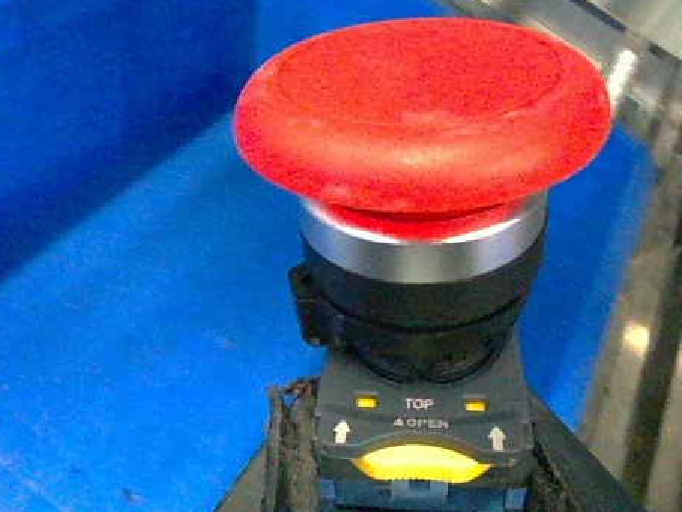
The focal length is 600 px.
Q: Estimate the depth separation of point column 214, row 179 relative to point column 386, row 268.
A: 41 centimeters B: 23 centimeters
A: A: 41 centimeters
Q: Can you tell me which is farther away, the red button located at column 422, row 132 or point column 126, row 449?
A: the red button located at column 422, row 132 B: point column 126, row 449
A: B: point column 126, row 449
Q: Depth of point column 442, row 469 from the viewer?
A: 5 centimeters B: 8 centimeters
A: B: 8 centimeters
Q: How far is point column 475, row 367 from the red button located at column 422, row 132?
A: 2 centimeters B: 4 centimeters
A: B: 4 centimeters
